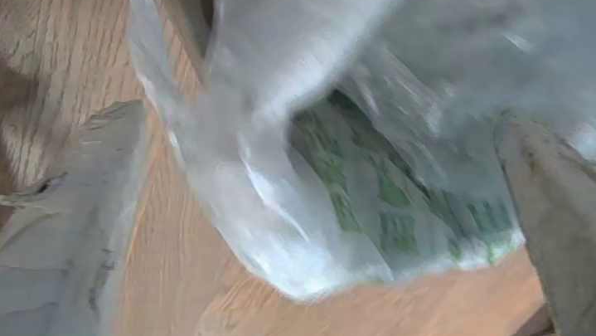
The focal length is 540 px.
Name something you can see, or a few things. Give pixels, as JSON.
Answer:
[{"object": "trash bag", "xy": [377, 104]}]

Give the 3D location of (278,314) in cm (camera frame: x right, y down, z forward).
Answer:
(-3.1, 23.2, 86.0)

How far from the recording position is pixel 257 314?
2.734 feet

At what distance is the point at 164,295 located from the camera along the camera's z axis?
0.704m

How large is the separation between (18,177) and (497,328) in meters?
1.209

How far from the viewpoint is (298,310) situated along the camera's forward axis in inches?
34.09

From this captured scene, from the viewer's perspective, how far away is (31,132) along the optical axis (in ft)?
1.516

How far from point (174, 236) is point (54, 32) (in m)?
0.292

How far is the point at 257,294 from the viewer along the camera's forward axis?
791mm

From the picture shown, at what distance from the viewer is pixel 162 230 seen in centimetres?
61.8

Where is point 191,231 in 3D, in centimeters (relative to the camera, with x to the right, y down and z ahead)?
(-12.8, 7.5, 64.1)

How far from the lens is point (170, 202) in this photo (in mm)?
593

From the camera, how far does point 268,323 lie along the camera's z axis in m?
0.865
